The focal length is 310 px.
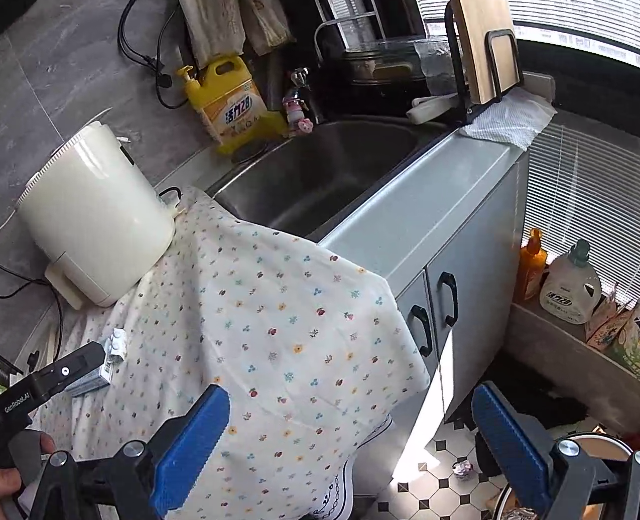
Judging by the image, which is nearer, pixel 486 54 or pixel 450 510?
pixel 486 54

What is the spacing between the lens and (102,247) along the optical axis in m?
0.379

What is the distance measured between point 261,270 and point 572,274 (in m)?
0.694

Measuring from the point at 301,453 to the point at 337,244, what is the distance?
0.697 feet

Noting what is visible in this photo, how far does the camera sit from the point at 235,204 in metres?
0.588

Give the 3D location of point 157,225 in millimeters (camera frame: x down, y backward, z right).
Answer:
(-62, -445, -261)

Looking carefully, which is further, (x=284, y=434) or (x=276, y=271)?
(x=276, y=271)

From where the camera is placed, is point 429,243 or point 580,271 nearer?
point 429,243

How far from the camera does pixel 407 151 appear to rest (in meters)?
0.481

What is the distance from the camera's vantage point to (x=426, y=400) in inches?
21.96

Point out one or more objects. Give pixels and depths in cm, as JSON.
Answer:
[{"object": "small foil ball", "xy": [462, 468], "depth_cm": 76.5}, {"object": "checkered floor", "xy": [414, 514], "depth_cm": 72.1}, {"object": "steel sink", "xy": [319, 178], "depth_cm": 65.4}, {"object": "low ledge", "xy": [600, 374], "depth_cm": 55.0}, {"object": "yellow detergent jug", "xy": [231, 102], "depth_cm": 58.3}, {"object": "white round trash bin", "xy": [595, 440], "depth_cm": 23.6}]

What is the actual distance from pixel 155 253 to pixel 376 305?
365mm

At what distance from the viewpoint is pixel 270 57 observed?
2.002 feet

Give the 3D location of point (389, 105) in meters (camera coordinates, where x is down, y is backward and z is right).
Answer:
(-0.283, -0.498, 0.118)

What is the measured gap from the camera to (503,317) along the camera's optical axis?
0.719 meters

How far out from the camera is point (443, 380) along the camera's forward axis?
1.896 feet

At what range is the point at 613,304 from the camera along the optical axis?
18.82 inches
